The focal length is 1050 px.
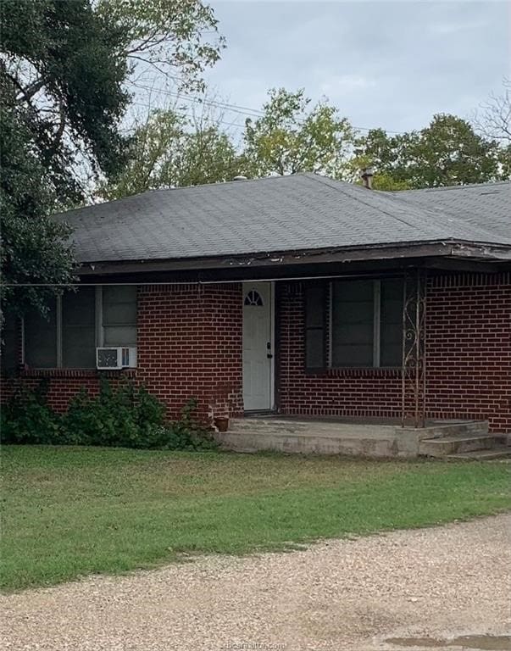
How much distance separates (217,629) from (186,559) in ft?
5.69

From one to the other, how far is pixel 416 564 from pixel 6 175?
9.03 meters

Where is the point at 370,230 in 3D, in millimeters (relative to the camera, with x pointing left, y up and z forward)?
(-1592, 1317, 14484)

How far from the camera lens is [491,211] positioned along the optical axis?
17250 millimetres

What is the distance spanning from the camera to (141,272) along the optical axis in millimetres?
15805

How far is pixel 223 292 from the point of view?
16.0 meters

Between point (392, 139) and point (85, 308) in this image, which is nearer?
point (85, 308)

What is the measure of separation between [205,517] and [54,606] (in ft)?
9.76

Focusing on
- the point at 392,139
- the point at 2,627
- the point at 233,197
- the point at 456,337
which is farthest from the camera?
the point at 392,139

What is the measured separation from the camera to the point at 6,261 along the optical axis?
1489 cm

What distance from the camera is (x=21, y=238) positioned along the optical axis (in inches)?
571

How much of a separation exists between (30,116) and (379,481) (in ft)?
35.4

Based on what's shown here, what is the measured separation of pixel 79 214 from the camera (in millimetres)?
19656

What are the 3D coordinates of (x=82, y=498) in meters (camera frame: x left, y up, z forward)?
(1.75, -1.76, 10.62)

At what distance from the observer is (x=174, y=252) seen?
1548 cm

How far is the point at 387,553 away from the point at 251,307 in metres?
9.23

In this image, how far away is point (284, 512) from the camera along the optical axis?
31.3 ft

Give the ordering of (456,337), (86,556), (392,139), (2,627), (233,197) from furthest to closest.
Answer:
(392,139)
(233,197)
(456,337)
(86,556)
(2,627)

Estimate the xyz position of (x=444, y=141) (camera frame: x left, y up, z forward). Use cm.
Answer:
(-853, 832, 4731)

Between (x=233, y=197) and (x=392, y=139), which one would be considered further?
(x=392, y=139)

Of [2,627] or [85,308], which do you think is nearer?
[2,627]

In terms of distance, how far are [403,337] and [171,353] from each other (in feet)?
12.6

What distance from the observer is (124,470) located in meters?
12.9
